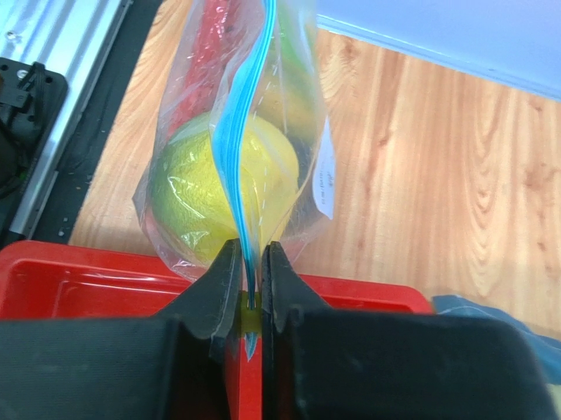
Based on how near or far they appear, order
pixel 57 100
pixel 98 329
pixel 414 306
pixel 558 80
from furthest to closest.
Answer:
pixel 558 80 → pixel 57 100 → pixel 414 306 → pixel 98 329

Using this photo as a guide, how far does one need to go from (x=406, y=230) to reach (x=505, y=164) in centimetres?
14.3

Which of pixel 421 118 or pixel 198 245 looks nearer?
pixel 198 245

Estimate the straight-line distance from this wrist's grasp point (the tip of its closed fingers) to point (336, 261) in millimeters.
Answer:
212

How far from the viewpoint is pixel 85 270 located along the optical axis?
23.3cm

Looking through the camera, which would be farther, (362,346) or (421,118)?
(421,118)

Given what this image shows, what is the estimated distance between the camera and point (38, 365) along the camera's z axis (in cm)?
3.0

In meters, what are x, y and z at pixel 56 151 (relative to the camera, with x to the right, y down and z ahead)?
(-0.203, -0.053, 0.323)

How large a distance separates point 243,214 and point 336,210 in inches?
9.53

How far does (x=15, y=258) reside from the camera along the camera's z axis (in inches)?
8.70

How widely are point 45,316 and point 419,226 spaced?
1.103 ft

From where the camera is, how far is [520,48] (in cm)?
45.9

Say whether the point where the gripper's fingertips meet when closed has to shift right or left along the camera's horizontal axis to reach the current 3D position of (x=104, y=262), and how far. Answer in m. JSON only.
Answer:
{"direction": "left", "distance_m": 0.101}

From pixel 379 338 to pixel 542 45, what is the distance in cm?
54.6

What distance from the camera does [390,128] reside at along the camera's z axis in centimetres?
39.8

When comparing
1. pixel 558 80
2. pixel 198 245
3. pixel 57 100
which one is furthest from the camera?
pixel 558 80

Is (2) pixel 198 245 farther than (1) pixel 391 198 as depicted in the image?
No

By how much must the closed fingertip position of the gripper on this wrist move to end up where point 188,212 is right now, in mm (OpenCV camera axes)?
(-23, -16, -4)

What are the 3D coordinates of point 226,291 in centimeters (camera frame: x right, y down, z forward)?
(-1.4, 2.1, 9.5)

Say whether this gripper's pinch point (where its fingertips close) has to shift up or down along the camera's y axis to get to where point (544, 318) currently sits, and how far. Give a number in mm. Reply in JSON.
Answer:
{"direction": "down", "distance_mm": 87}

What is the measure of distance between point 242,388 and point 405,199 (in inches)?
9.13

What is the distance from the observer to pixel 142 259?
24.2 centimetres

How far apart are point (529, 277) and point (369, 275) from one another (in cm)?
16.6

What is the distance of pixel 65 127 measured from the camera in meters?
0.33

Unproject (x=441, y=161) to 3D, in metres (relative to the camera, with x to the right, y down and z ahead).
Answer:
(0.164, -0.050, 0.401)

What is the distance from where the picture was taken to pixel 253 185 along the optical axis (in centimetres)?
13.6

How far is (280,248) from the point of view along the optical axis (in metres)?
0.14
